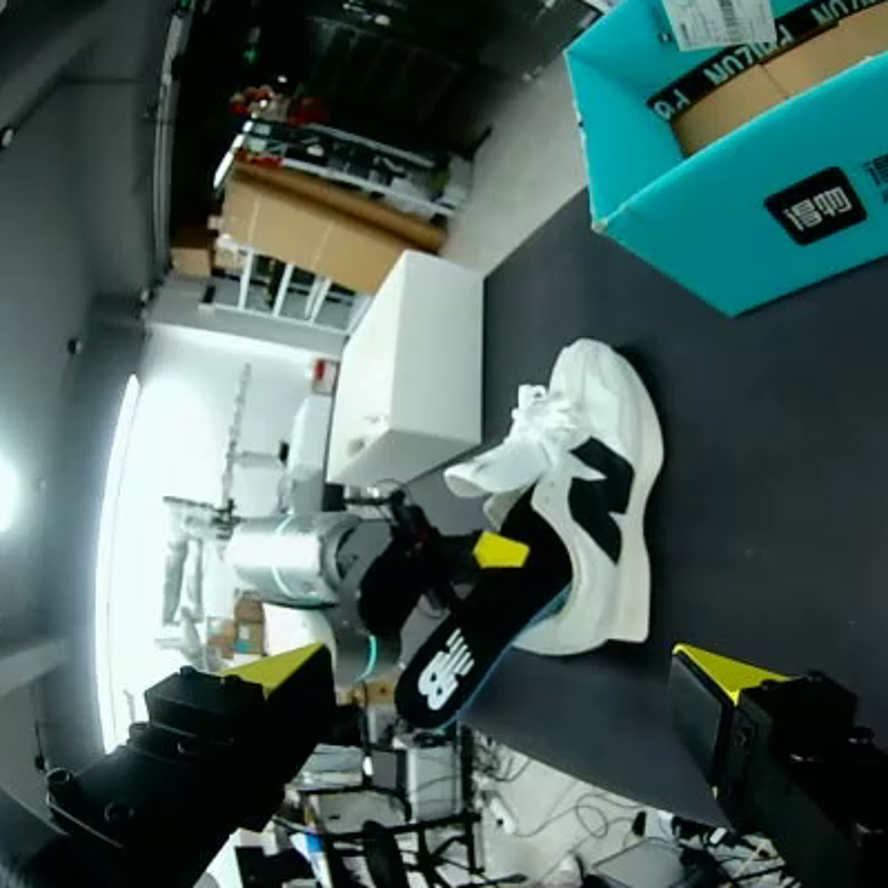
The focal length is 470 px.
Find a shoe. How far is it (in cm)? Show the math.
Pixel: (581, 446)
Edge pixels: (526, 387), (633, 639)
Size in the image = sqrt((633 - 526)^2 + (639 - 387)^2) = 274 px
Actual size ≈ 24.7 cm
Distance = focal length * actual size / size in the image = 470 * 24.7 / 274 = 42.4 cm
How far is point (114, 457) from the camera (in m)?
3.483
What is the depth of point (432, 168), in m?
3.018
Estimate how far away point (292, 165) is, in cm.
250.4
